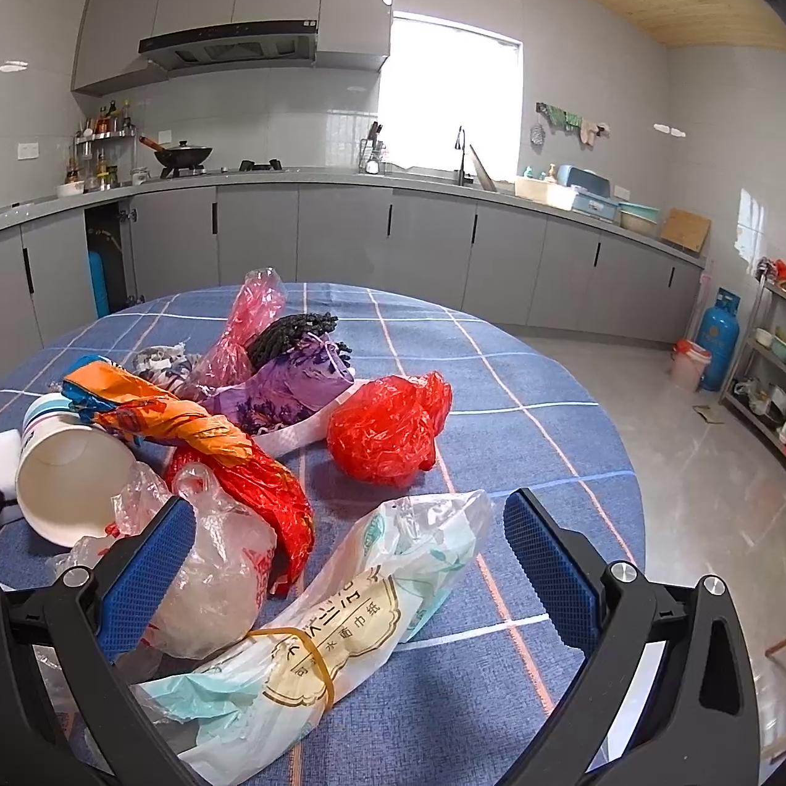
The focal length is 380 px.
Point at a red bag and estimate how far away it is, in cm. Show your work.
Pixel: (382, 428)
Edge pixels: (378, 483), (396, 375)
Apparent size = √((396 − 378)² + (483 − 375)²) = 109 px
Physical size ≈ 5.8 cm
Depth = focal length × physical size / apparent size = 380 × 5.8 / 109 = 20.2 cm
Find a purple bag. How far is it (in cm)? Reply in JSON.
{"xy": [289, 385], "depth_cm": 17.8}
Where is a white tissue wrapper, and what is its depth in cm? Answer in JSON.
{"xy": [326, 632], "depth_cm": 9.9}
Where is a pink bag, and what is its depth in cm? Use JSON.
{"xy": [252, 317], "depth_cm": 26.7}
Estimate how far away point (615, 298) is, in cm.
196.5
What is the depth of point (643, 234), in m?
1.775
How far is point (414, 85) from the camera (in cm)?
176.3
